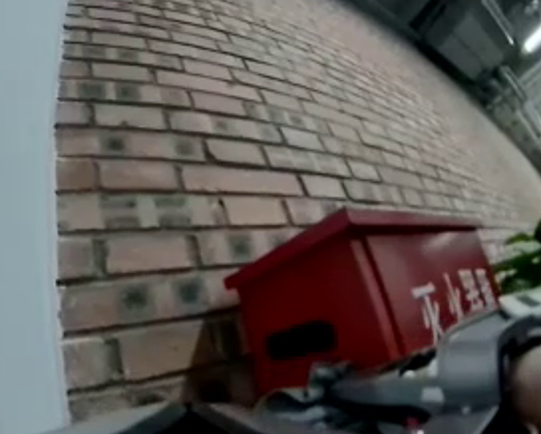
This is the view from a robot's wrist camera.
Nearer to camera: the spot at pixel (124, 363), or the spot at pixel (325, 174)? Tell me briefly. Closer: the spot at pixel (124, 363)
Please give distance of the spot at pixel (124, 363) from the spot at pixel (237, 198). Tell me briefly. Close to 11.7 inches.
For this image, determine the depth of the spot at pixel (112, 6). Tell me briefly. About 23.3 inches from the camera.
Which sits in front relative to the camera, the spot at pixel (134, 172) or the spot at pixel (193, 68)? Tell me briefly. The spot at pixel (134, 172) is closest.
